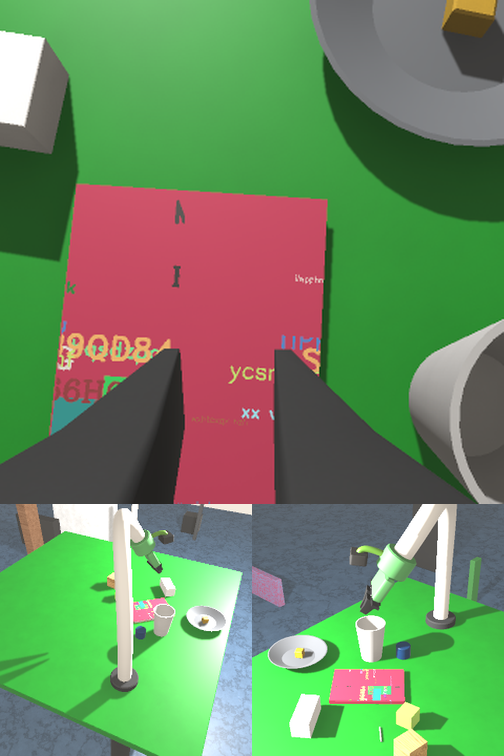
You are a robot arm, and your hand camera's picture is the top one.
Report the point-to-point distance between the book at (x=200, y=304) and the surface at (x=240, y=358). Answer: 3.1 centimeters
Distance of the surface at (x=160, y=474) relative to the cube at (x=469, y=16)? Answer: 29.3 centimeters
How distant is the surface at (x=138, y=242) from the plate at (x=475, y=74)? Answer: 18.8 centimeters
